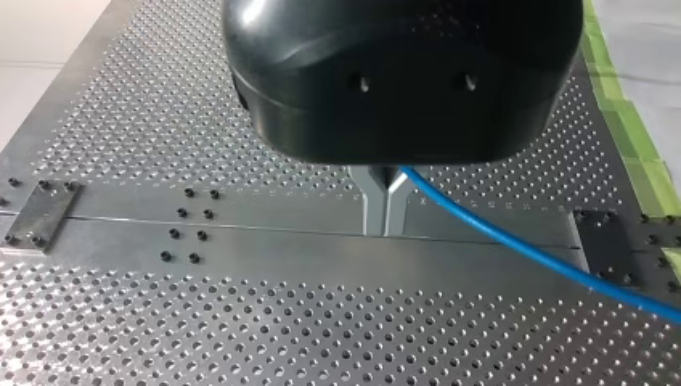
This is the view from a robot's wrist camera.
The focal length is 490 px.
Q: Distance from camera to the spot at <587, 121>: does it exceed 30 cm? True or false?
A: True.
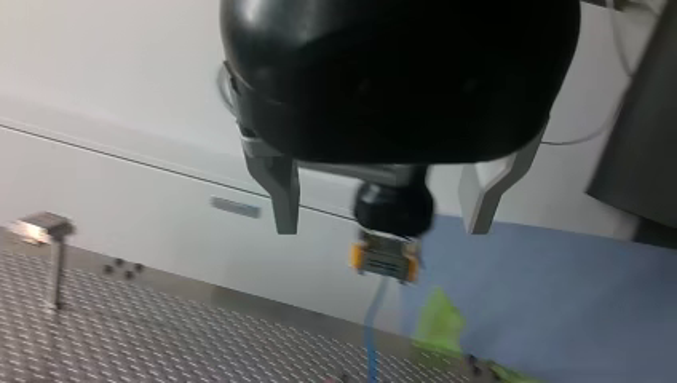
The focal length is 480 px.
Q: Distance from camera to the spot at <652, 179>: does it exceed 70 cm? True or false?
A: True.
